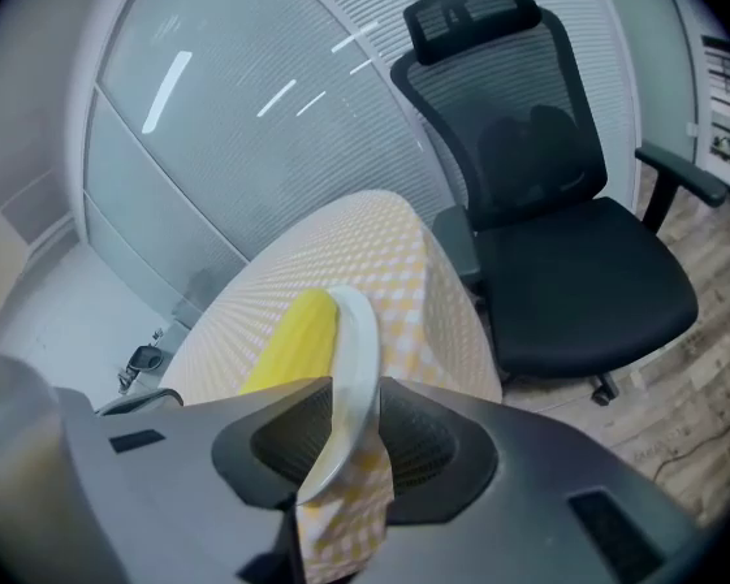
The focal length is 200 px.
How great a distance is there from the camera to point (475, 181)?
18.45 inches

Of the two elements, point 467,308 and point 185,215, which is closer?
point 467,308

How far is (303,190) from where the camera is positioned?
73.9cm

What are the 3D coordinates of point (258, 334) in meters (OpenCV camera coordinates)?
(-0.156, 0.065, 0.263)

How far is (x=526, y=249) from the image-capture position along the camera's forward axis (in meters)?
0.458

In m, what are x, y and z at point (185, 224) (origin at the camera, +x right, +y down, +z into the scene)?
(-1.080, -0.401, 0.875)

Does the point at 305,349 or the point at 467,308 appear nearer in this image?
the point at 305,349

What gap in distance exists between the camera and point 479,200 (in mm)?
508

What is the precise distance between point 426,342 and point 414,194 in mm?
739

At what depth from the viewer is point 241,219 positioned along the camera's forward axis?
849mm

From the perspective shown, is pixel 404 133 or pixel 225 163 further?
pixel 225 163

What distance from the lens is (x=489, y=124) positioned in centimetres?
35.6

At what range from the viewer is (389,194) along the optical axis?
353 millimetres

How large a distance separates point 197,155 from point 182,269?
977mm

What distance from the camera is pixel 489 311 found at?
42.4 centimetres

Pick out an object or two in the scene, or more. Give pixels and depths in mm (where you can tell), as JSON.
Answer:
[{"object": "table", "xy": [383, 243], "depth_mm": 235}, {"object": "corn", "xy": [292, 333], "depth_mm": 142}, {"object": "plate", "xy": [353, 341]}]

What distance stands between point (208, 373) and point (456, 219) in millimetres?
581

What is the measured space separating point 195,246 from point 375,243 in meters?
1.351
